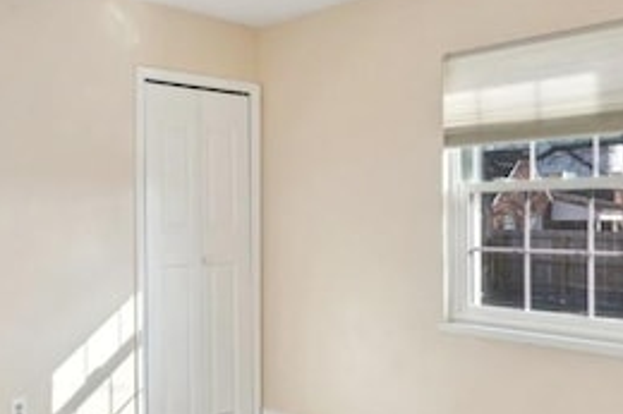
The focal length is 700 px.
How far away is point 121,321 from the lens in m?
3.53

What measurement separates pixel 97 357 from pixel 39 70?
1.47 metres

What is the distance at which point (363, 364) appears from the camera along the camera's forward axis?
150 inches

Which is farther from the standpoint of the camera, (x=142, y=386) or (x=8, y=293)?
(x=142, y=386)

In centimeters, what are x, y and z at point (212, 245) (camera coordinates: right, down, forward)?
(-60, 22, 403)

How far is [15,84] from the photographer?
308 cm

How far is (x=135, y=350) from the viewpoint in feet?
11.8

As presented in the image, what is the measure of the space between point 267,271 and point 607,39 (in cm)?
217

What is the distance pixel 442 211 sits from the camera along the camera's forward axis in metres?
3.52

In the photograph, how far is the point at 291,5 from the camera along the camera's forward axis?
12.9ft

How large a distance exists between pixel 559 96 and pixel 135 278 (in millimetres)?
2148

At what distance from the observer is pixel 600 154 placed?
10.2 ft

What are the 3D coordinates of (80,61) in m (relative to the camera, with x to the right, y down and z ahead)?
(-1.17, -0.74, 3.37)

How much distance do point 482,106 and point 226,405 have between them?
2173 mm

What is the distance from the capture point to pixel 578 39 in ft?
10.3

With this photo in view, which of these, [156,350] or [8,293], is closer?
[8,293]

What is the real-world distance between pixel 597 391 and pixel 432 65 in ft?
5.23

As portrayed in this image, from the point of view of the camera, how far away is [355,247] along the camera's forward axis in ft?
12.7

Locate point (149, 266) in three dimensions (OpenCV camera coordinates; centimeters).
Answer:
(-89, 32, 368)

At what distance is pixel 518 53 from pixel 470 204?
71 cm
